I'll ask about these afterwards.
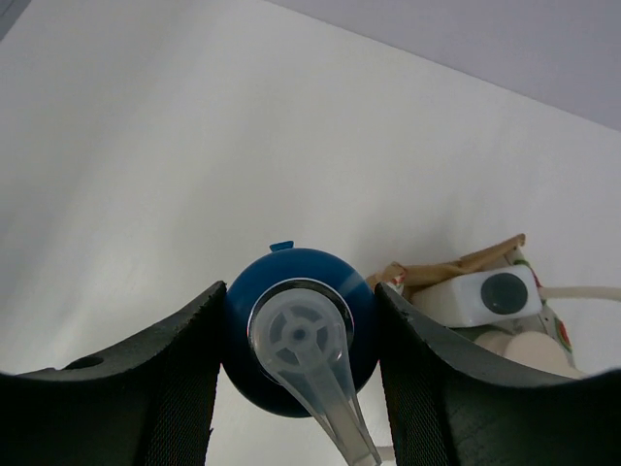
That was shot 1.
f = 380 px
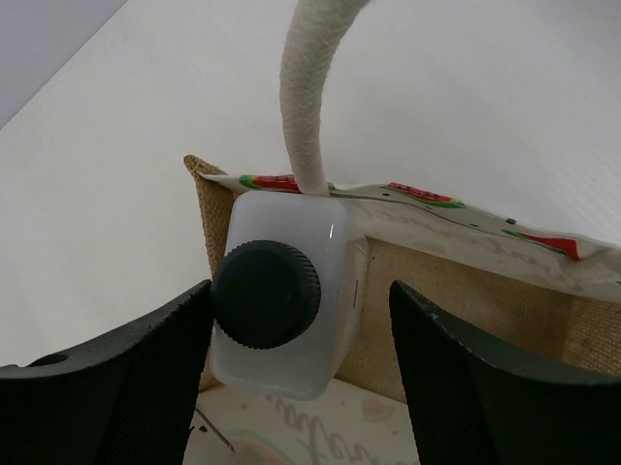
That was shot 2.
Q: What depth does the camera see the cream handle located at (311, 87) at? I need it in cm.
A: 8.6 cm, roughly.
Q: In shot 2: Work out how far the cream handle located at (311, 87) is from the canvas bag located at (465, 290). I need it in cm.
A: My estimate is 23.2 cm.
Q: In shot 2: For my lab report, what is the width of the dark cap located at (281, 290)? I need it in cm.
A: 3.6 cm or so.
